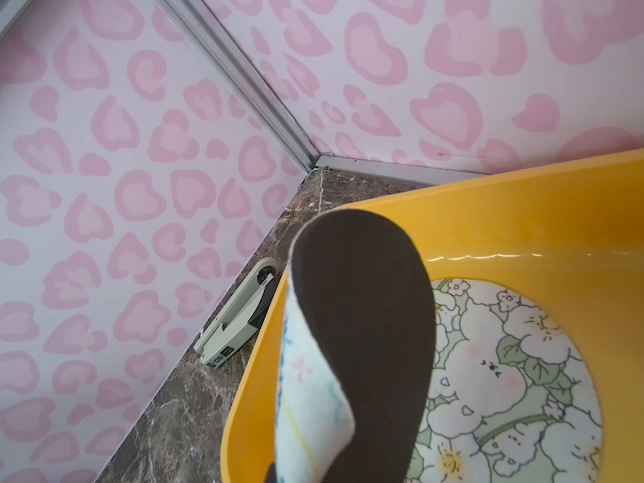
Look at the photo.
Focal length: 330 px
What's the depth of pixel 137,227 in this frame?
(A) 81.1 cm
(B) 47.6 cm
(B) 47.6 cm
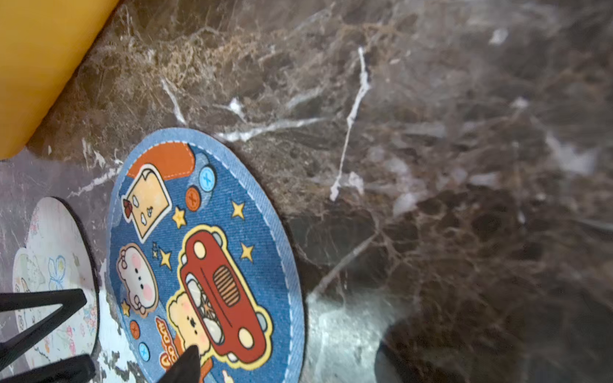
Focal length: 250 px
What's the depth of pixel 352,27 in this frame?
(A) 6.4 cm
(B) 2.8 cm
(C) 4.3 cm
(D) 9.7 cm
(D) 9.7 cm
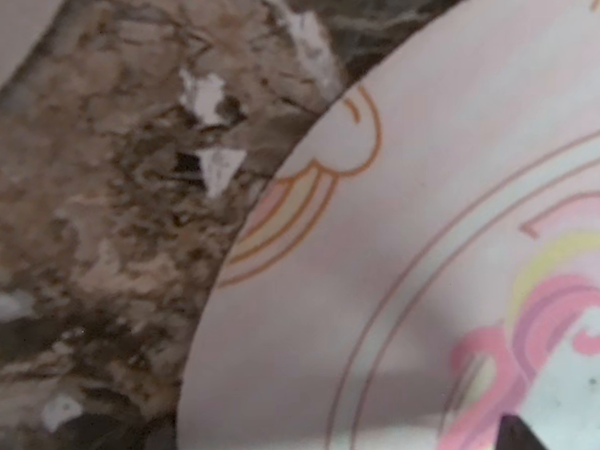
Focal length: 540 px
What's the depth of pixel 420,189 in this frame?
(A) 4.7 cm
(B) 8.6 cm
(B) 8.6 cm
